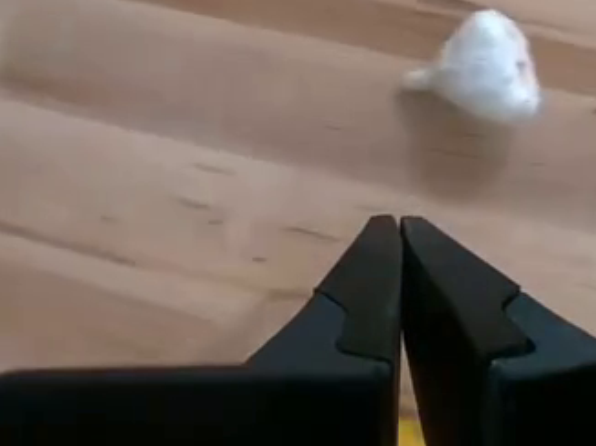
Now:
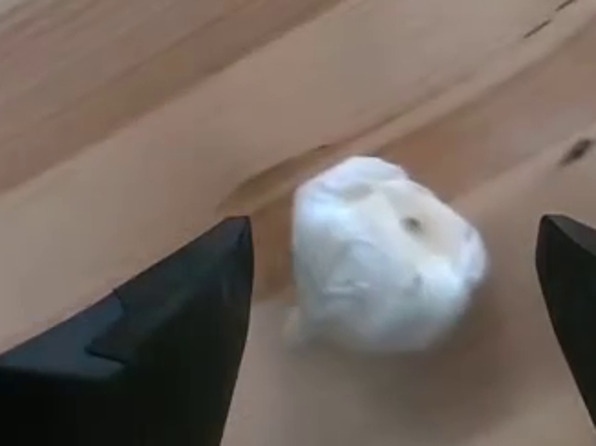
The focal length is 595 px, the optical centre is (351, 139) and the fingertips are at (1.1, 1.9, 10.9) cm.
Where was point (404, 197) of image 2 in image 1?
[518, 52]
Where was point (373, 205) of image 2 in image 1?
[510, 42]
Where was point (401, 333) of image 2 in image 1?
[483, 97]
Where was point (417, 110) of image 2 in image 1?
[547, 28]
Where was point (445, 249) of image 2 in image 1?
[527, 85]
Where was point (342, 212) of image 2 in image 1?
[497, 31]
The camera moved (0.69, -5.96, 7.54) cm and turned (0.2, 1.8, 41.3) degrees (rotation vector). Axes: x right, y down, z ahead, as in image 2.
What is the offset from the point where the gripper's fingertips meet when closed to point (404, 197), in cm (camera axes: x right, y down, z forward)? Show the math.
Same point in image 1: (518, 52)
Lens distortion: small
With the camera's turn undone = (518, 52) rotated by (-0.2, -1.8, -41.3) degrees = (402, -27)
Shift in y = -27 - 197 = -224 px
Pixels from centre = -27 - 139 = -166 px
Depth = (focal length * move down - pixels from centre * move ahead) / shift = (595 * (-5.96) - (-166) * 7.54) / (-224) = (-3546.2 - (-1251.64)) / (-224) = -2294.56 / (-224) = 10.2 cm
Right of the camera = (x - centre x) * depth / focal length = (404 - 351) * 10.2 / 595 = 0.9 cm
Down from the camera = (y - centre y) * depth / focal length = (197 - 139) * 10.2 / 595 = 1.0 cm
From the fingertips = (right, down, depth) - fingertips = (0.9, 1.0, 10.2) - (1.1, 1.9, 10.9) = (-0.2, -0.9, -0.7) cm
If I closed now, would that point be between the fingertips? maybe
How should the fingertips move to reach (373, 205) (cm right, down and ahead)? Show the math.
Same point in image 1: (510, 42)
Lens distortion: small
With the camera's turn undone = (510, 42) rotated by (-0.2, -1.8, -41.3) degrees = (390, -29)
Shift in y = -29 - 205 = -234 px
Pixels from centre = -29 - 139 = -168 px
Depth = (focal length * move down - pixels from centre * move ahead) / shift = (595 * (-5.96) - (-168) * 7.54) / (-234) = (-3546.2 - (-1266.72)) / (-234) = -2279.48 / (-234) = 9.7 cm
Right of the camera = (x - centre x) * depth / focal length = (373 - 351) * 9.7 / 595 = 0.4 cm
Down from the camera = (y - centre y) * depth / focal length = (205 - 139) * 9.7 / 595 = 1.1 cm
From the fingertips = (right, down, depth) - fingertips = (0.4, 1.1, 9.7) - (1.1, 1.9, 10.9) = (-0.7, -0.8, -1.2) cm
If I closed now, would that point be between the fingertips? maybe
